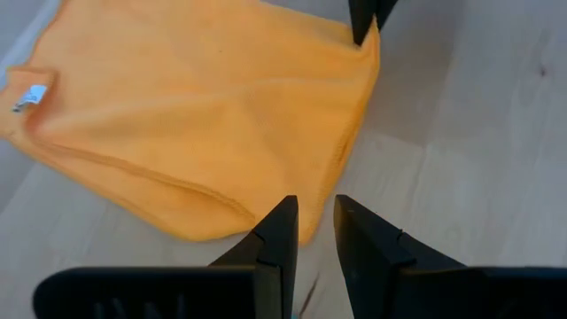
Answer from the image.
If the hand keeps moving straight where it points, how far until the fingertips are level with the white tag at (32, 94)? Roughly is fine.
15 cm along the approach axis.
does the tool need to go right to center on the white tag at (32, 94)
no
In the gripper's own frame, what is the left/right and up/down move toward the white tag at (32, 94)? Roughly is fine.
You'd move 23 cm to the left and 3 cm up.
